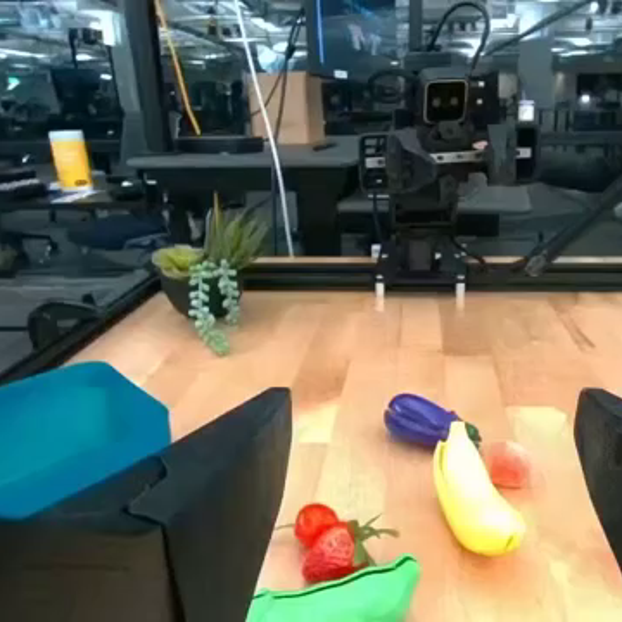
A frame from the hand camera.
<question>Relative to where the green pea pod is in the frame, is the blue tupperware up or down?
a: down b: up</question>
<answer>b: up</answer>
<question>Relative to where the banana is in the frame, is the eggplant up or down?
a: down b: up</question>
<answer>b: up</answer>
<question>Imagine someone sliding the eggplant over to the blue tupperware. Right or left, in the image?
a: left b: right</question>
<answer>a: left</answer>
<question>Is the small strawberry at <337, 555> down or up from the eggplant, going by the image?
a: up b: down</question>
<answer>b: down</answer>
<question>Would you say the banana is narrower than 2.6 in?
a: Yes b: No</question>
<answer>a: Yes</answer>
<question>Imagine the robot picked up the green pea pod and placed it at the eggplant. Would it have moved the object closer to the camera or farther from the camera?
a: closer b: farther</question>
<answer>b: farther</answer>
